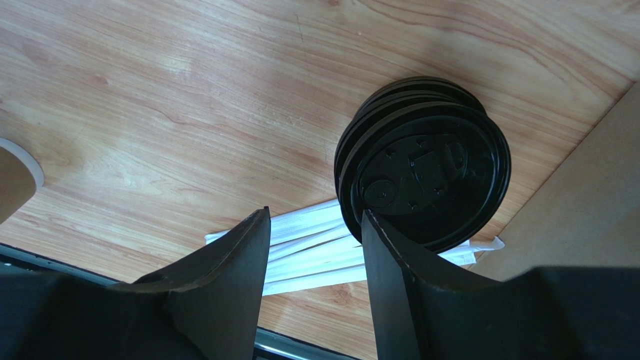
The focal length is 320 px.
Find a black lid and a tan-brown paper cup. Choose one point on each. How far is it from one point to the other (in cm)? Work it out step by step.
Black lid: at (423, 165), depth ≈ 17.6 cm
Tan-brown paper cup: at (21, 170), depth ≈ 28.6 cm
Difference across the image ≈ 32.2 cm
Depth difference = 28.6 - 17.6 = 11.0 cm
Straight-line distance = sqrt(difference across the image^2 + depth difference^2) = sqrt(32.2^2 + 11.0^2) = 34.0 cm
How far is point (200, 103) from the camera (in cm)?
24.3
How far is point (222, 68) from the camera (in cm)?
22.5
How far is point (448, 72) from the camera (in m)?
0.205
